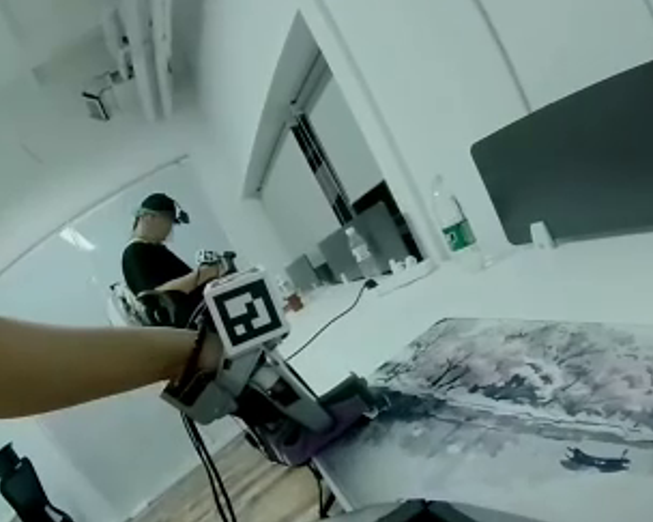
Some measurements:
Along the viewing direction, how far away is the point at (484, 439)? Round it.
21 centimetres
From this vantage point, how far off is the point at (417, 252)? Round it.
109 centimetres
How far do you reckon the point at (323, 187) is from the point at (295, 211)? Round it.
61 centimetres
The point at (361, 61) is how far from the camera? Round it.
99 centimetres
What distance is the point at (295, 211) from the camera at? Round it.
251 centimetres
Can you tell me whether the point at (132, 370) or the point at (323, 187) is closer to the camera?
The point at (132, 370)
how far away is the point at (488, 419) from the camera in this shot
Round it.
23 centimetres
